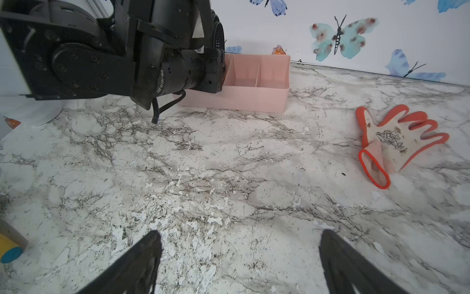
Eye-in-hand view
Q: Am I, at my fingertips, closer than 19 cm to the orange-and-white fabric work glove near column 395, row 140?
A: no
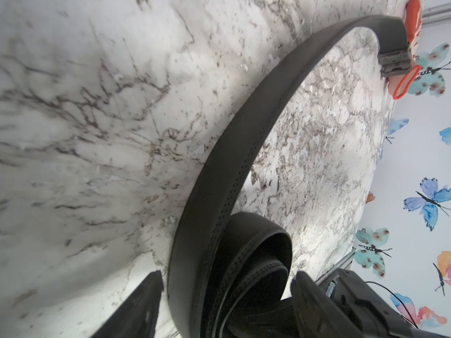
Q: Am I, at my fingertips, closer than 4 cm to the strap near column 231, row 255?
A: yes
